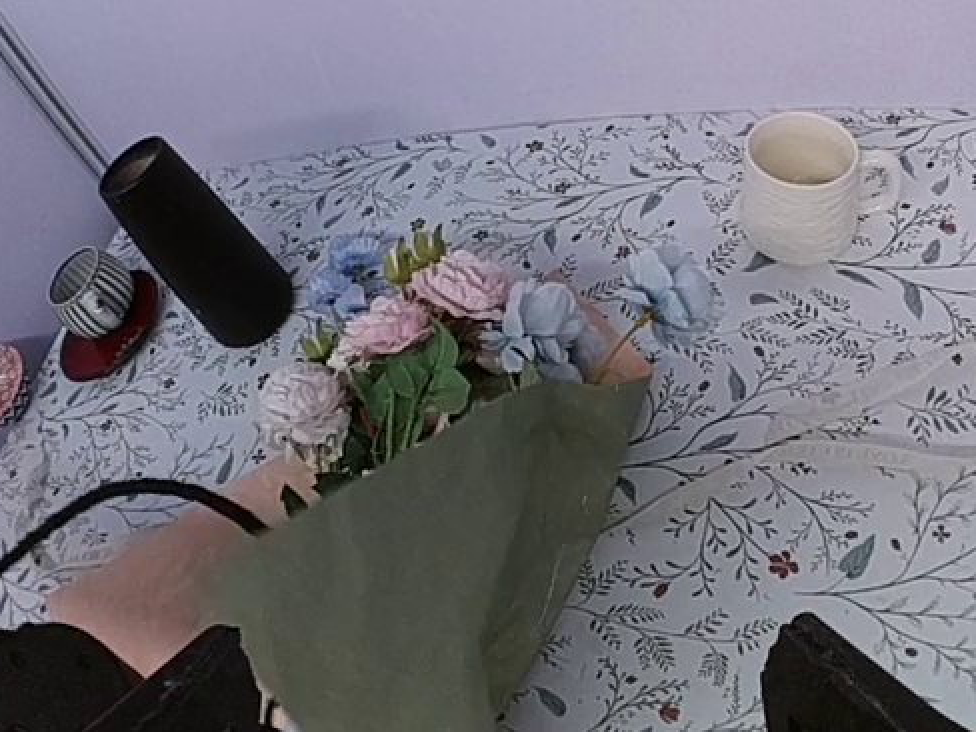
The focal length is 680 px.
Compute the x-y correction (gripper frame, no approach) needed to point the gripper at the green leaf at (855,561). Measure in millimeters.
right 222 mm; down 209 mm
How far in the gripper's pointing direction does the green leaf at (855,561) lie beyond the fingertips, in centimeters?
20.7 cm
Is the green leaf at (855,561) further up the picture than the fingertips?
yes
